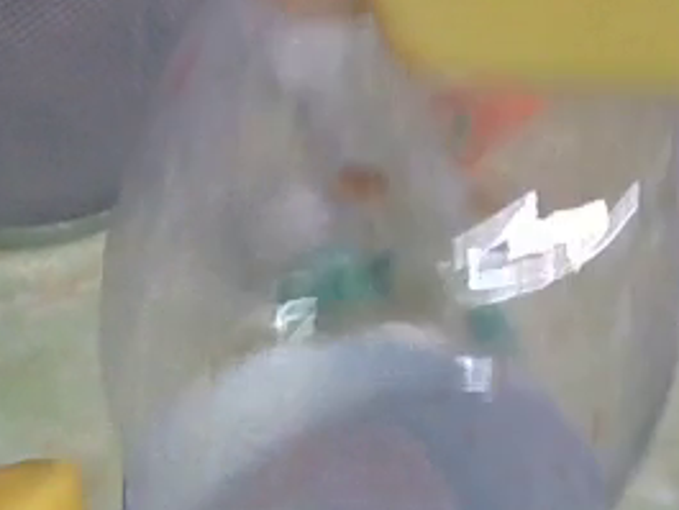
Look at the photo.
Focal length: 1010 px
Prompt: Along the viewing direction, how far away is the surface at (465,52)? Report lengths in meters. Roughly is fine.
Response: Its depth is about 0.08 meters.

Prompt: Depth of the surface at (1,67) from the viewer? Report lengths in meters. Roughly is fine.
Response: Maybe 0.34 meters.

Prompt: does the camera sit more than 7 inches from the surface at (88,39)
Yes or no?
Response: Yes.

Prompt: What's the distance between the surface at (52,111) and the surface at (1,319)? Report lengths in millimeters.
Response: I get 95 millimeters.

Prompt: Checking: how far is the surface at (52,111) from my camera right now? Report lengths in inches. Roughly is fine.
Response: It's 14 inches away.

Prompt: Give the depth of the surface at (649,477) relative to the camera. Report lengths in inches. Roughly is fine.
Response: Depth: 19 inches.

